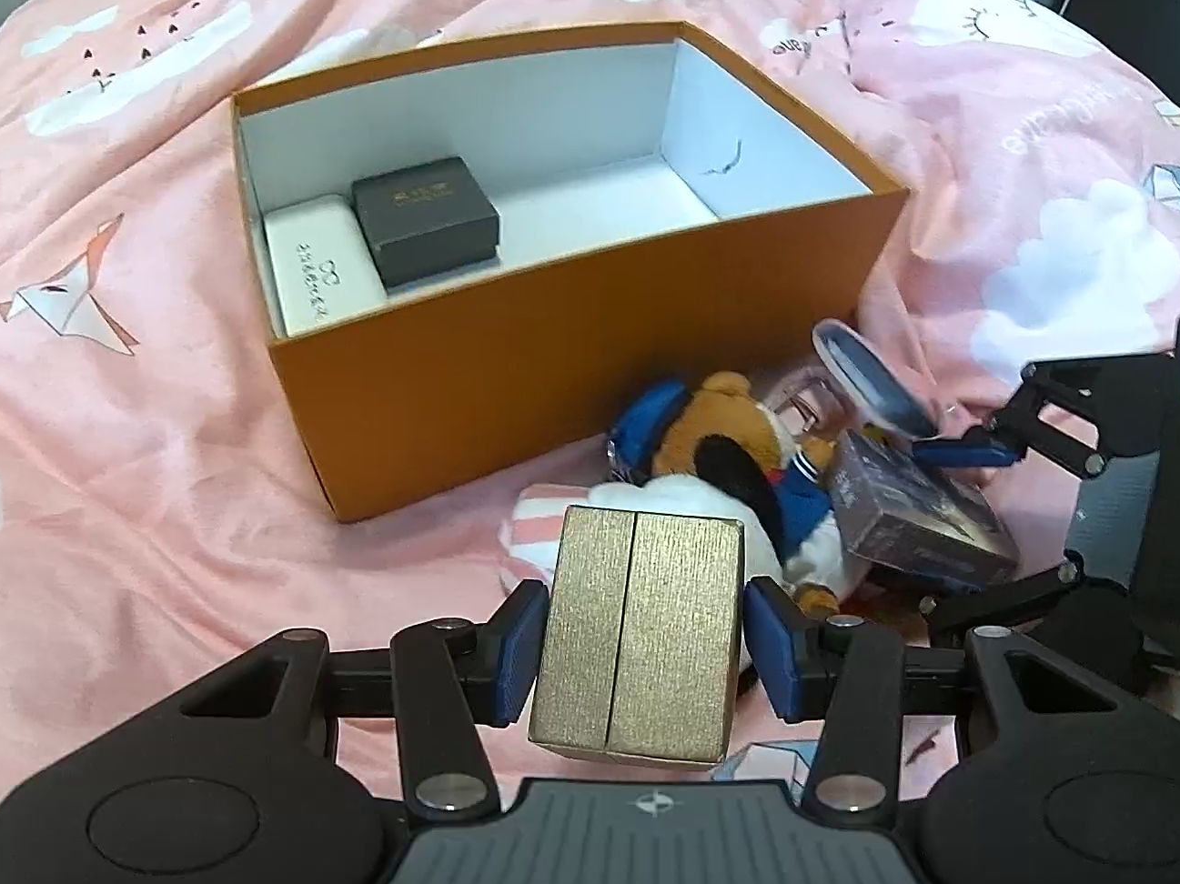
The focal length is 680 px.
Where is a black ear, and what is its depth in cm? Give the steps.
Pixel: (723, 462)
Edge pixels: (700, 441), (783, 526)
Apparent size = √((783 − 700)² + (526 − 441)²) = 119 px
Actual size ≈ 4.5 cm
Depth = focal length × actual size / apparent size = 680 × 4.5 / 119 = 25.7 cm
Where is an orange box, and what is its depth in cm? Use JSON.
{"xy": [642, 277], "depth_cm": 24.5}
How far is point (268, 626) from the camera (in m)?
0.23
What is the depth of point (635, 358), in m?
0.28
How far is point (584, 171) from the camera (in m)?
0.41
